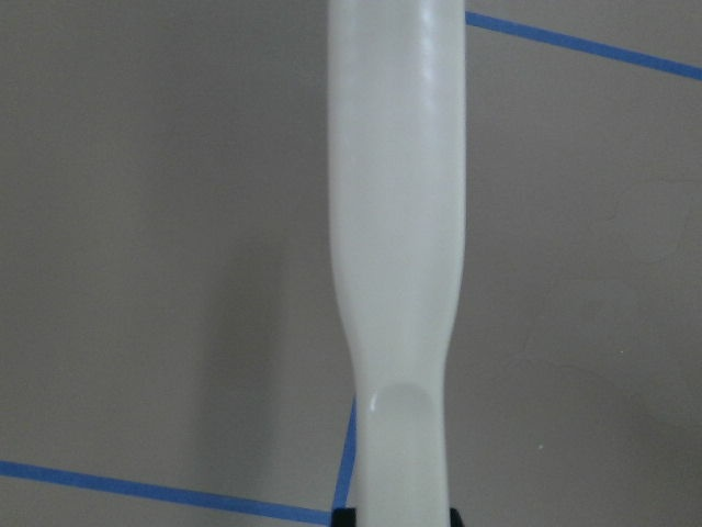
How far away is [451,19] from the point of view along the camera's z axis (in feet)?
0.422

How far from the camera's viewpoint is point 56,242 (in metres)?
0.374

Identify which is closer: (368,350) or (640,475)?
(368,350)

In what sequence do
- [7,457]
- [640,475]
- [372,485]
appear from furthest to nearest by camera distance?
[640,475] → [7,457] → [372,485]

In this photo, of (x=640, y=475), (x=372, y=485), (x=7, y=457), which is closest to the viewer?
(x=372, y=485)

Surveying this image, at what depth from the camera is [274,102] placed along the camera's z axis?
390 millimetres

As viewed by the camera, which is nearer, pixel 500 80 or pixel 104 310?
pixel 104 310

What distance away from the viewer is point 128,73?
0.381m

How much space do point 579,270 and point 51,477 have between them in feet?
1.413

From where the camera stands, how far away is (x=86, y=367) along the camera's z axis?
1.225 feet

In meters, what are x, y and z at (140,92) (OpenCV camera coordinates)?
(-0.159, -0.127, 0.381)

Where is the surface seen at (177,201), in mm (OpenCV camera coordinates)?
(-132, -45, 382)

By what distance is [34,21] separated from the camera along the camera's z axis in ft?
1.236

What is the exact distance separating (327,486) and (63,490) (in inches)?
7.59

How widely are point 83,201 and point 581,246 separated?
38.6 cm

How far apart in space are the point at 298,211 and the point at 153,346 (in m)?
0.148

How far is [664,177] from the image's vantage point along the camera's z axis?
415 millimetres

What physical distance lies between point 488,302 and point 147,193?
0.901 feet

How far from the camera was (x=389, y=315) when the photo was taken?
121 mm

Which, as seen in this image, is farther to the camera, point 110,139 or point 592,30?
point 592,30

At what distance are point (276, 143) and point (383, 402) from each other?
11.95 inches

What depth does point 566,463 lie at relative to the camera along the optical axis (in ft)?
1.318

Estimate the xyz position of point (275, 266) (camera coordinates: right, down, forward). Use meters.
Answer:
(-0.059, 0.003, 0.388)
